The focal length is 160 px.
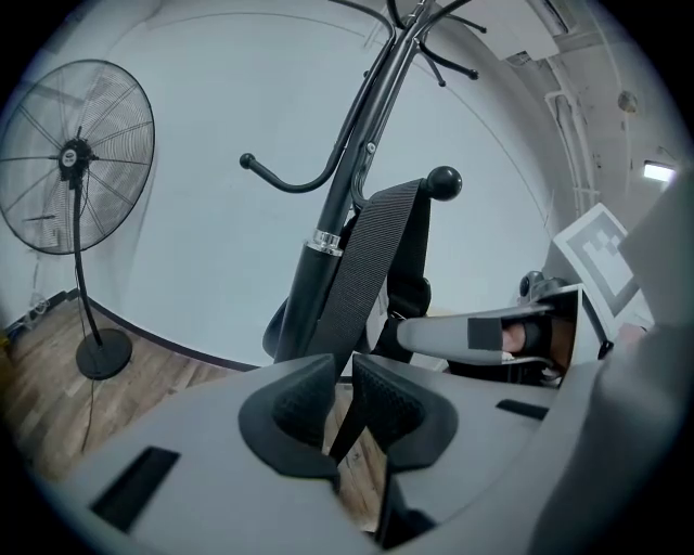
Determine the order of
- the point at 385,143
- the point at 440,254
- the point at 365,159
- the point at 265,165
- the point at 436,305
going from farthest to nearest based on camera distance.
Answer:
the point at 436,305 → the point at 440,254 → the point at 385,143 → the point at 265,165 → the point at 365,159

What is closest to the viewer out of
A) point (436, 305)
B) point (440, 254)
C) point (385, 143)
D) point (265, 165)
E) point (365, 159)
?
point (365, 159)

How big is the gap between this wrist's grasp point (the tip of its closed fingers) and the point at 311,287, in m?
0.108

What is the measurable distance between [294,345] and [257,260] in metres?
0.638

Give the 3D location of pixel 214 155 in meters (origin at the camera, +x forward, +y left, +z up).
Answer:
(0.507, 0.586, 0.533)

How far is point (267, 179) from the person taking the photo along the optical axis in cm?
17.6

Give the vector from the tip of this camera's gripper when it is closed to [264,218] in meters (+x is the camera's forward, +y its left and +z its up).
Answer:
(0.547, 0.373, 0.307)

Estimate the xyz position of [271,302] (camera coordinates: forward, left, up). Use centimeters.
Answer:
(79.4, 38.7, -13.9)

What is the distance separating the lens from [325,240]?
19.3cm

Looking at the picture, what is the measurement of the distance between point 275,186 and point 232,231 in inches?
24.89

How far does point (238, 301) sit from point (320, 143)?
2.810 ft

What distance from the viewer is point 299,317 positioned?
7.75 inches

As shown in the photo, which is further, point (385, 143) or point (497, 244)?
point (497, 244)

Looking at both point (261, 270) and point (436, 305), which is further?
point (436, 305)

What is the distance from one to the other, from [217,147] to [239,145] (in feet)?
0.349

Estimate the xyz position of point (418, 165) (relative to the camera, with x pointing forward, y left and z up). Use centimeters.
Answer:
(75.3, -38.6, 60.3)

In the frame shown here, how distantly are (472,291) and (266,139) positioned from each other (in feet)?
5.463

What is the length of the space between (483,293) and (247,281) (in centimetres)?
175.4

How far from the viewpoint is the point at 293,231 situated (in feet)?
2.318

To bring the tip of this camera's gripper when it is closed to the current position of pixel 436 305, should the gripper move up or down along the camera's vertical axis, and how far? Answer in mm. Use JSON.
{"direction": "down", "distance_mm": 157}

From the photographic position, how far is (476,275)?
1113 mm

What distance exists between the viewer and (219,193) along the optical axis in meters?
0.570

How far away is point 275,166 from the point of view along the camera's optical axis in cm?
60.0

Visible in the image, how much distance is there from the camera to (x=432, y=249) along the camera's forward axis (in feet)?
3.061

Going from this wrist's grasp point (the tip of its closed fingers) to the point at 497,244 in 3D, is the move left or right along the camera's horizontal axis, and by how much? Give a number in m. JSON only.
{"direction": "right", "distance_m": 1.262}

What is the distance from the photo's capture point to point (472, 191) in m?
0.878

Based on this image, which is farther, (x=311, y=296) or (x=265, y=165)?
(x=265, y=165)
